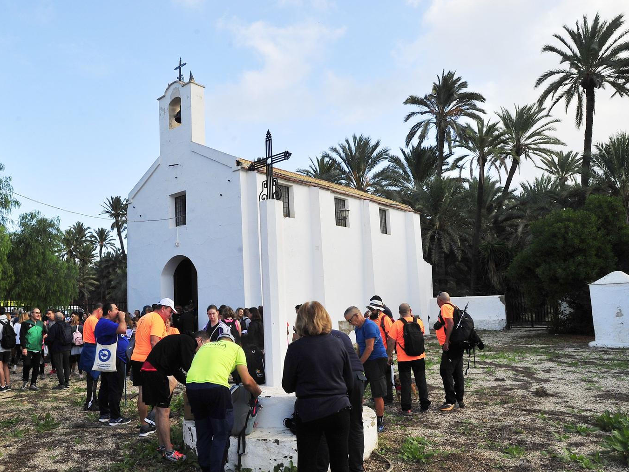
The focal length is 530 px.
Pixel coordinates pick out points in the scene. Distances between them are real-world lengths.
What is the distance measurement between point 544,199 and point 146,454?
101 ft

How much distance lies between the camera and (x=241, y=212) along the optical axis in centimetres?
1814

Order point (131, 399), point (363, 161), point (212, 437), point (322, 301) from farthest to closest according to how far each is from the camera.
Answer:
point (363, 161) > point (322, 301) > point (131, 399) > point (212, 437)

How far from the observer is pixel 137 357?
21.6 feet

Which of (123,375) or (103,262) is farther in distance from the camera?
(103,262)

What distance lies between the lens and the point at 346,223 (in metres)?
22.7

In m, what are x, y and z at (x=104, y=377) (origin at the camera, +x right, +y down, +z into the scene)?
(-3.20, 2.16, 7.70)

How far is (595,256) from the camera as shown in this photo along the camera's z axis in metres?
20.5

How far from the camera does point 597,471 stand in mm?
5530

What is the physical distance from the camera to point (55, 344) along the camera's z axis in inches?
433

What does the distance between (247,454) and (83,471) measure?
6.03 ft

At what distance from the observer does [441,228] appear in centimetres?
3333

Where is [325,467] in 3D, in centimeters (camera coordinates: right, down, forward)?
(8, 179, 405)

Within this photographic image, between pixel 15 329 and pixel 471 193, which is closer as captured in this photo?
pixel 15 329

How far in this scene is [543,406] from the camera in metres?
8.47

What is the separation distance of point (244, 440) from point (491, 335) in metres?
18.8

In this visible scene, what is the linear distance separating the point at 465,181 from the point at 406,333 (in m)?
29.6

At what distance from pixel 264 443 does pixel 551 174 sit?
34.1 meters

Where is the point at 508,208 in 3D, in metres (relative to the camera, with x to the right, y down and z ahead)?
(12.18, -1.66, 35.18)

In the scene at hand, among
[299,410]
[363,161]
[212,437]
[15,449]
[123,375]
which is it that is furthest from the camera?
[363,161]

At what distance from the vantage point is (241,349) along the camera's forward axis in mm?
5123

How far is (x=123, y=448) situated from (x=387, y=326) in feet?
13.2

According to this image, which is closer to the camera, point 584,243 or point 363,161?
point 584,243
